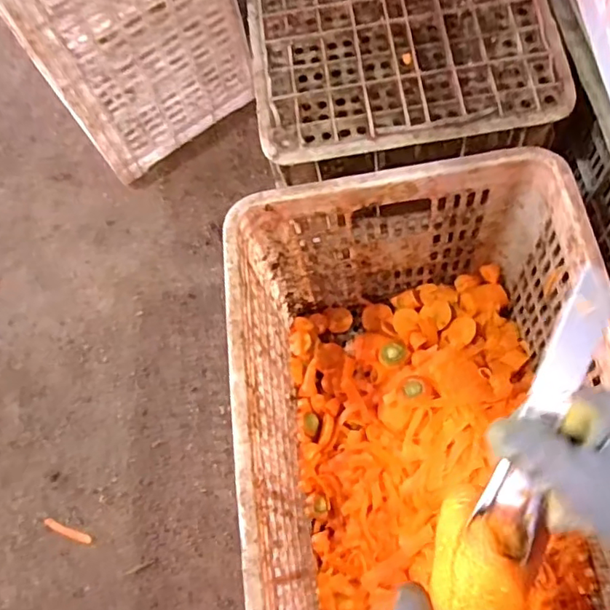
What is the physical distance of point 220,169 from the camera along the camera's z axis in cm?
94.8

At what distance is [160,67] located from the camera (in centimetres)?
84.2

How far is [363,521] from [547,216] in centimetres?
40.0

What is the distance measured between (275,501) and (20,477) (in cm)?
44.6

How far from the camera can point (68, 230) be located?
0.950m

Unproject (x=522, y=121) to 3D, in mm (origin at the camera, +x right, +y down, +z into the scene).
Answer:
(230, -191, 581)

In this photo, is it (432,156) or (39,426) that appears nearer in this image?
(432,156)

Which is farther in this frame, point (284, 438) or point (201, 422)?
point (201, 422)

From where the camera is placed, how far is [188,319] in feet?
2.762

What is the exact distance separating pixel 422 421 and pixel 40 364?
0.583m

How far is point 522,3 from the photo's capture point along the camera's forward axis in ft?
2.098

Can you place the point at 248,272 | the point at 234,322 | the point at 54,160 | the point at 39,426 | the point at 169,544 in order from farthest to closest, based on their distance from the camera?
1. the point at 54,160
2. the point at 39,426
3. the point at 169,544
4. the point at 248,272
5. the point at 234,322

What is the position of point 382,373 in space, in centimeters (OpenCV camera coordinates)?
(10.3, 9.1, 70.3)

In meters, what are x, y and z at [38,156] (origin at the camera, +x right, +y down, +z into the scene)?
(-0.462, -0.253, 1.013)

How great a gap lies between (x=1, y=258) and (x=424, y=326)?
0.694 metres

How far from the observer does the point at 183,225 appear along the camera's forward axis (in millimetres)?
915

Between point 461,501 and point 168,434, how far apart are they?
1.753ft

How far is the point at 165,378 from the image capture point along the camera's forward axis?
0.809 m

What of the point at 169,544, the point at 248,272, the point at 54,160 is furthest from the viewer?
the point at 54,160

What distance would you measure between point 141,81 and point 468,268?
539 mm

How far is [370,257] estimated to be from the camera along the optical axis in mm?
694

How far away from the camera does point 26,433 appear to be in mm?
808

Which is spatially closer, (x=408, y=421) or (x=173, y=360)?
(x=408, y=421)
